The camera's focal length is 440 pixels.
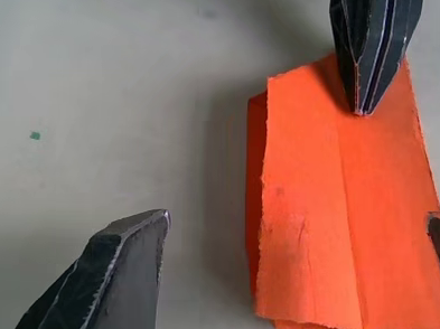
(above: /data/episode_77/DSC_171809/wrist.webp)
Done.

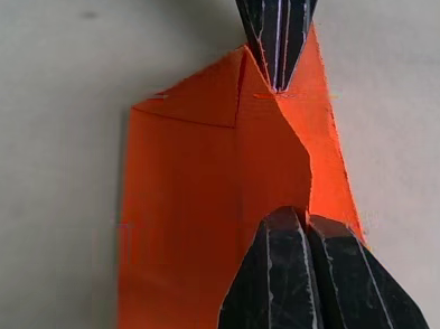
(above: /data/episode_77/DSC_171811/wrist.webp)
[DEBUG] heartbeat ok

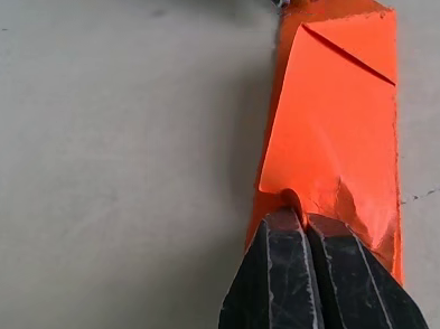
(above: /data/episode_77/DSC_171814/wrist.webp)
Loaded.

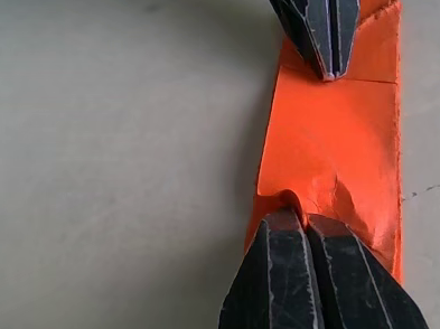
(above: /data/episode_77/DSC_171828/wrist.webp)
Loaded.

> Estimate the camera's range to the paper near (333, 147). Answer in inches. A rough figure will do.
~5 in
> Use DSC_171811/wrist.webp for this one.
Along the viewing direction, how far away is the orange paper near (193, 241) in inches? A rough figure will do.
~5 in
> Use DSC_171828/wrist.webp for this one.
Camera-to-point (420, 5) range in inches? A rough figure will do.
~6 in
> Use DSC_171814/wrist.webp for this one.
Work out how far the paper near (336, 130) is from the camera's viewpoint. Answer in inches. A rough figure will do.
~5 in
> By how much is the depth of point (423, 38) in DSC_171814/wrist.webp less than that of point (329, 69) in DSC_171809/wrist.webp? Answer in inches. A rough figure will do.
1 in
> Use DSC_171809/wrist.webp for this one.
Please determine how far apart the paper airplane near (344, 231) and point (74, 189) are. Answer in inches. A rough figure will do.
~3 in
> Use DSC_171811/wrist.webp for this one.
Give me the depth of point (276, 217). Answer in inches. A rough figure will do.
~3 in
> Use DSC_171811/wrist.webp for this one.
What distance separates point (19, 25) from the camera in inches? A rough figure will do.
~6 in
